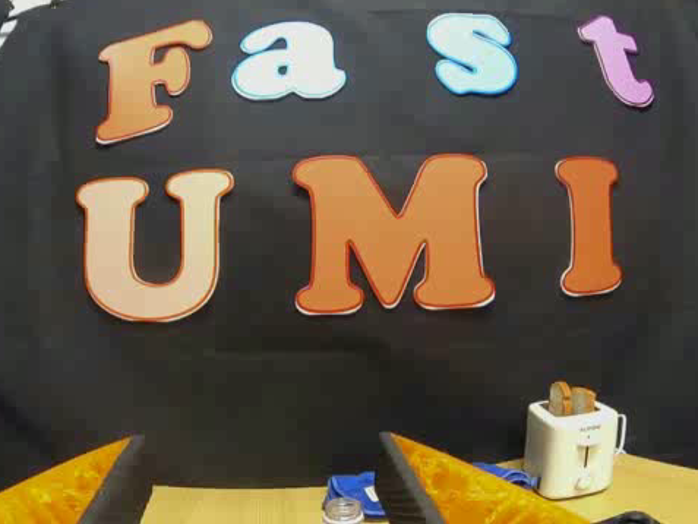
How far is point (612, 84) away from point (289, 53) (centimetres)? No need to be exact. 71cm
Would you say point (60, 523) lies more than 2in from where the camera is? yes
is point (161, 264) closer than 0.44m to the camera no
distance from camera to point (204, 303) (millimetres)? 752mm
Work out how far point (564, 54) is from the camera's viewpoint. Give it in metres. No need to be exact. 0.87m
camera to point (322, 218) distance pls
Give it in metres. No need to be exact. 0.79m
